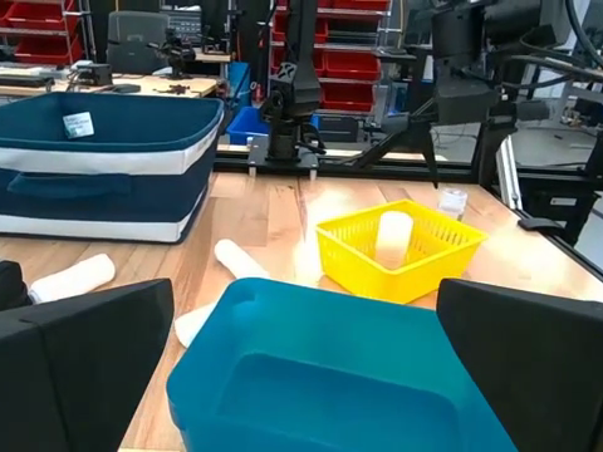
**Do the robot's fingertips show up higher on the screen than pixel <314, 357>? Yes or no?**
yes

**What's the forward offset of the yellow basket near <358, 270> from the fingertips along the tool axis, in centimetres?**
~24.8 centimetres

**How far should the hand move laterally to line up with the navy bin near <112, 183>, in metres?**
0.177 metres left

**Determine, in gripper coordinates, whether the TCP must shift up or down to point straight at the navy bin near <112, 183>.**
down

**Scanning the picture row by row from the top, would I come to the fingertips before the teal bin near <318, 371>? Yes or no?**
yes

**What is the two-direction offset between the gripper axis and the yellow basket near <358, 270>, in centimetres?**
6.8 centimetres right / 11.0 centimetres down

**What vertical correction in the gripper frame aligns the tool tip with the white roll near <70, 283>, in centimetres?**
12.2 centimetres down

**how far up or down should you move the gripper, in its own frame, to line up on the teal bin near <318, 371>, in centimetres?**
15.4 centimetres down

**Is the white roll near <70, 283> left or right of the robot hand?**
left

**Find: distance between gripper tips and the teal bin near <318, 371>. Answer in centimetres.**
~22.4 centimetres

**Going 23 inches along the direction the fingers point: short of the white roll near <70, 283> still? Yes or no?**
no

